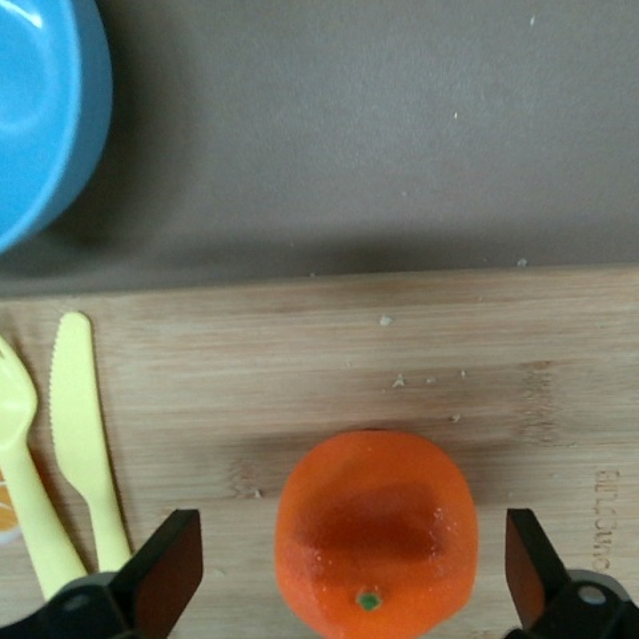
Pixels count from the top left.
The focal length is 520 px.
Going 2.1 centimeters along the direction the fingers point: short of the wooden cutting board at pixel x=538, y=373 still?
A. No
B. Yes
B.
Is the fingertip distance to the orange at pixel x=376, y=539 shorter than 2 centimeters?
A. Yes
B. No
A.
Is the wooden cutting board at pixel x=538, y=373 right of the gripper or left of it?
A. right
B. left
A.
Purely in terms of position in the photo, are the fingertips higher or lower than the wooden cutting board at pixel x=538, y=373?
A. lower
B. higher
A.
